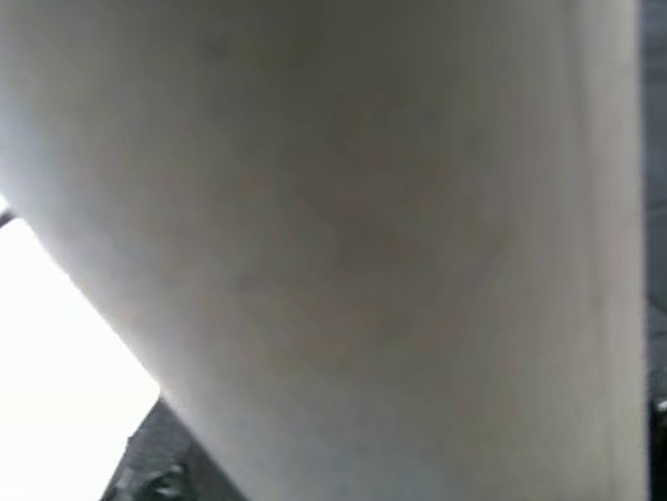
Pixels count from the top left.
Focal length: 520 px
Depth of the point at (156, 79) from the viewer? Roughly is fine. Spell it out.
Four centimetres.
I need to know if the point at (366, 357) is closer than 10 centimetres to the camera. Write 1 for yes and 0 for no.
1
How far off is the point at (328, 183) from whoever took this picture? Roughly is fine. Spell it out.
Four centimetres.
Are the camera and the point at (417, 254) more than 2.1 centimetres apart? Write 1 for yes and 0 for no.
1
